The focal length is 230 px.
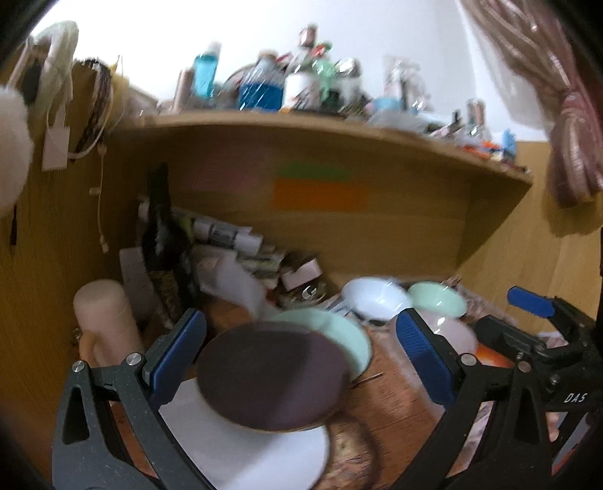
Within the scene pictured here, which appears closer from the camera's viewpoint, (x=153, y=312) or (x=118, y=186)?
(x=118, y=186)

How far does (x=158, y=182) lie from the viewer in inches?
9.30

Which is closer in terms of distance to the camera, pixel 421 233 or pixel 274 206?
pixel 274 206

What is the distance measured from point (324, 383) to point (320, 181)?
1.236 feet

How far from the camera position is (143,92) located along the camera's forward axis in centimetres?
28.1

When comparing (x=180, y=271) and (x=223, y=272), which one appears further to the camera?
(x=223, y=272)

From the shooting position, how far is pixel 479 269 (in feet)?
1.543

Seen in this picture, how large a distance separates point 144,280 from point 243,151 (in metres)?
0.310

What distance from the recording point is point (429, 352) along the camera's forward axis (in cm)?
7.3

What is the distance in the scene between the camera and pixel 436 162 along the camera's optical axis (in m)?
0.473

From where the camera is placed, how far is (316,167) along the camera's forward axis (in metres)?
0.462

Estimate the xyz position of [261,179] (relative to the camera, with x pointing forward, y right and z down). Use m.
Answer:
(0.459, -0.082, -0.130)

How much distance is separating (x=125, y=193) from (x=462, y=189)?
756 mm

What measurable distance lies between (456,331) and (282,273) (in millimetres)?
349

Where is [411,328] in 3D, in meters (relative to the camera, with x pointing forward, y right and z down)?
(0.091, 0.050, 0.039)

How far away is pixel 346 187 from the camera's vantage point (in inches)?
18.91

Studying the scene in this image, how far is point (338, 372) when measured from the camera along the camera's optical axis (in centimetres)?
25.7
